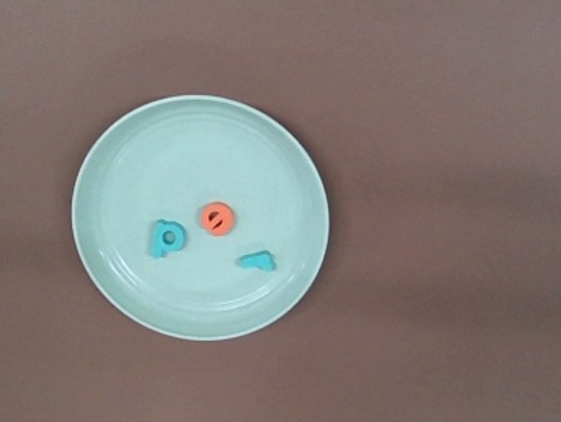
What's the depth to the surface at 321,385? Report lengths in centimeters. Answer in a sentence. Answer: The z-distance from the camera to the surface at 321,385 is 52.6 centimeters.
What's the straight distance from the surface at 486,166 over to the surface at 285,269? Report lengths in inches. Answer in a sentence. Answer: The Euclidean distance from the surface at 486,166 to the surface at 285,269 measures 7.0 inches.
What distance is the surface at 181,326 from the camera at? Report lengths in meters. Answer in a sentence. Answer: The estimated depth of the surface at 181,326 from the camera is 0.493 meters.
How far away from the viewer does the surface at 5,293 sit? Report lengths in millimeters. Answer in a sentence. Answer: The range from the camera to the surface at 5,293 is 504 millimeters.
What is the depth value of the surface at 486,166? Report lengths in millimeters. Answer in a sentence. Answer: Relative to the camera, the surface at 486,166 sits at a depth of 470 millimeters.
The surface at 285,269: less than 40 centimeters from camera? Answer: nope
